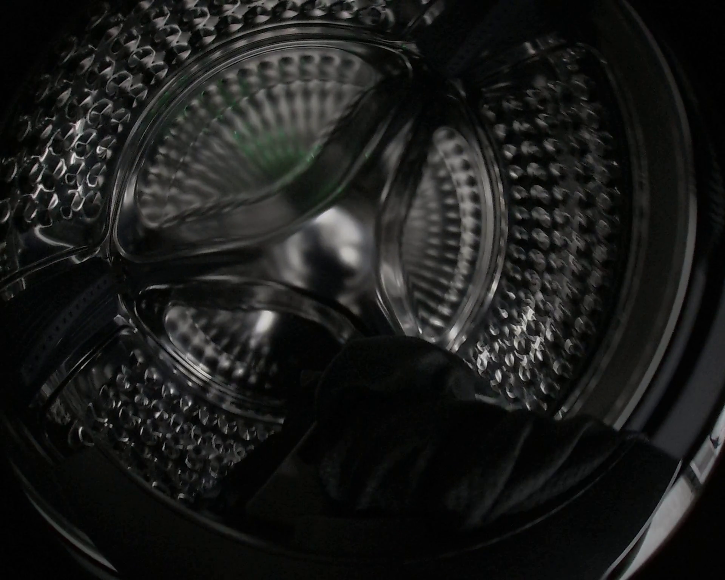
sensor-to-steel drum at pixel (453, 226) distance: 24.5 cm.
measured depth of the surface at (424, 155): 18.4 cm.
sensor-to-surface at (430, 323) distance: 27.6 cm.
